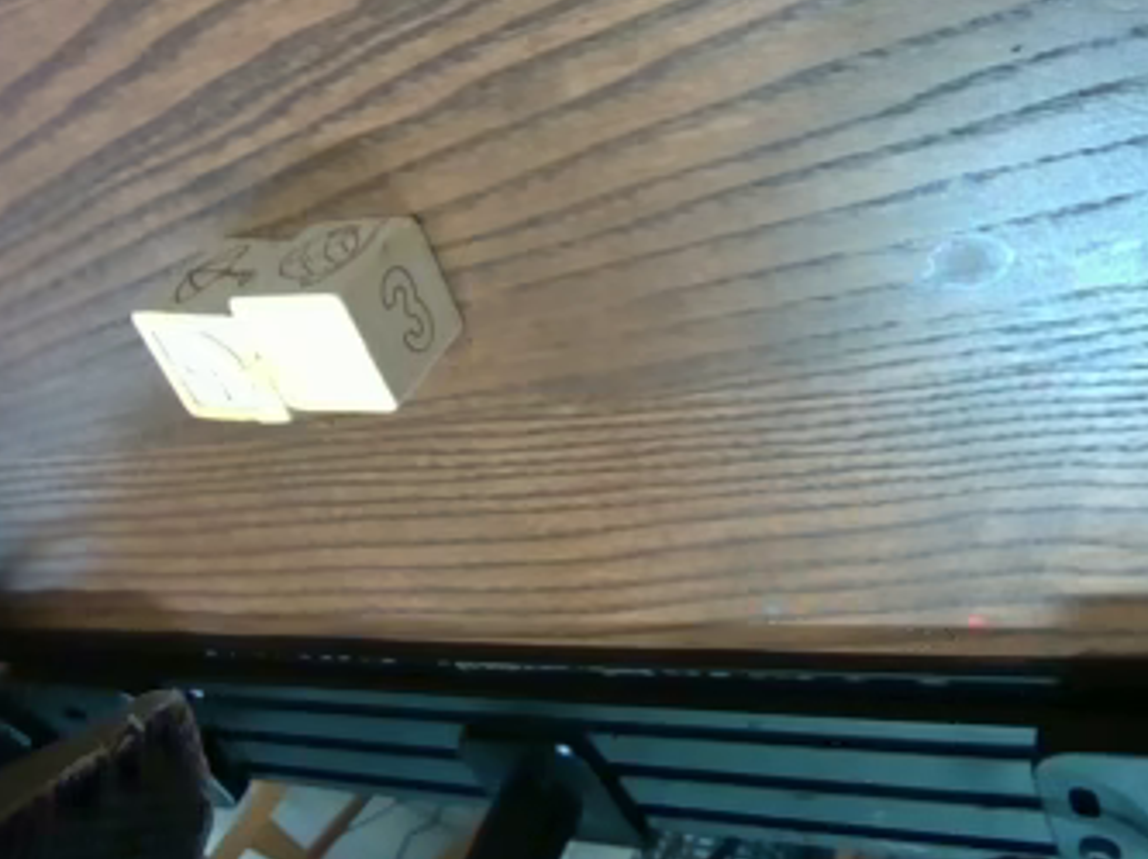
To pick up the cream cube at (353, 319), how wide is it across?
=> The cream cube at (353, 319) is approximately 3.9 cm in width.
